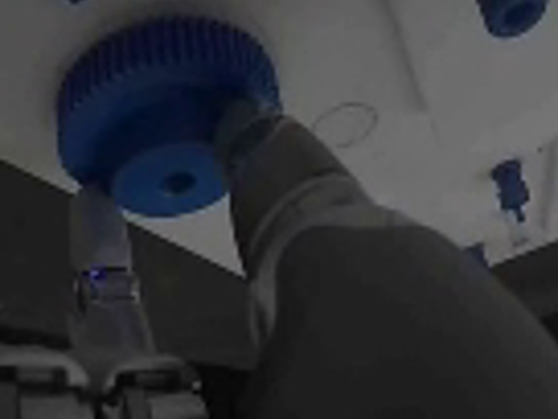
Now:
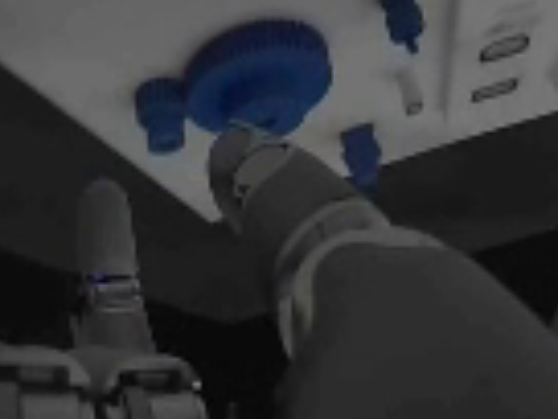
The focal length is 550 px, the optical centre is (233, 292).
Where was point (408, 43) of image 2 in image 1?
[516, 209]
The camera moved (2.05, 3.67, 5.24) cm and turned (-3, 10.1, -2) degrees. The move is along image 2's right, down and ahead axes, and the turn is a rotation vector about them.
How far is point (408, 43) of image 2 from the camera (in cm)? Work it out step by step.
In image 1: (516, 209)
Lens distortion: too large to triangulate
Depth ≈ 18.8 cm
